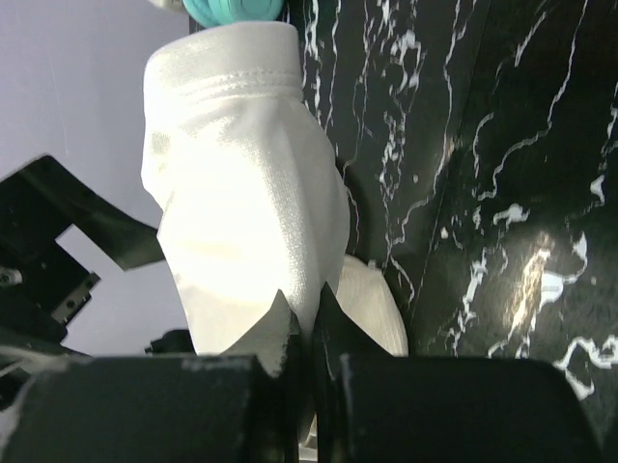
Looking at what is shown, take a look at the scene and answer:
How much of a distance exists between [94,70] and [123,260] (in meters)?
0.523

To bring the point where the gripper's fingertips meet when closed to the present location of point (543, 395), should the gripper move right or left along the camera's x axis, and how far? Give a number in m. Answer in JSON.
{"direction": "right", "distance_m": 0.021}

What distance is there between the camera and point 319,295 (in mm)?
117

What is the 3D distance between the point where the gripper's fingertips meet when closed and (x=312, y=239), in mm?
34

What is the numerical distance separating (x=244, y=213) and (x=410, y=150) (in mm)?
206

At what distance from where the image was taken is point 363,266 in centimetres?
35.6

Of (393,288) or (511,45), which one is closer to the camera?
(511,45)

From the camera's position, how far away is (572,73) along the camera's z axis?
0.200m

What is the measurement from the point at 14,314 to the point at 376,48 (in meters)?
0.321

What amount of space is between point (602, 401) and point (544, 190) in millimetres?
124

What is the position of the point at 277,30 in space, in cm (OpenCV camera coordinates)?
(-1.2, -6.7, 12.3)

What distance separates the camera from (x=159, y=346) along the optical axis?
0.576 metres

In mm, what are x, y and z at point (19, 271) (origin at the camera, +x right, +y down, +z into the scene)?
(-191, 23, 243)

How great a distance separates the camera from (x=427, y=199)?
29.1cm

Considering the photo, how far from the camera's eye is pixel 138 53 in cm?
66.4

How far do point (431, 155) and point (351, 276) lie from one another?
11.9 centimetres

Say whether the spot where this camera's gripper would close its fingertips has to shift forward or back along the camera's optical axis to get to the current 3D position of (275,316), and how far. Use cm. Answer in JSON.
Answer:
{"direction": "back", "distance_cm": 4.9}

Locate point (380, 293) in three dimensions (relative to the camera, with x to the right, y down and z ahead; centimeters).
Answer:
(5.7, 4.8, 31.6)

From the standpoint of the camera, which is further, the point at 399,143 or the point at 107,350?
the point at 107,350

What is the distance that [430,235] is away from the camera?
0.295 meters

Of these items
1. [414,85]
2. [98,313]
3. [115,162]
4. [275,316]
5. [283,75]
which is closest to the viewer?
[275,316]

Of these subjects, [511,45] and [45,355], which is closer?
[45,355]

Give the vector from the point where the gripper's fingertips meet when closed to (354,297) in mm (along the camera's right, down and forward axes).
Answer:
(35, 30, 154)

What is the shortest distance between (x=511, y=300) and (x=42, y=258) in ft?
1.044

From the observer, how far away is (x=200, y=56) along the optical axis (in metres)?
0.121

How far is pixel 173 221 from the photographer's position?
0.158 m

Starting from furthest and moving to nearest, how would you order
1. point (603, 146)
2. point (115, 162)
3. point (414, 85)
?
point (115, 162)
point (414, 85)
point (603, 146)
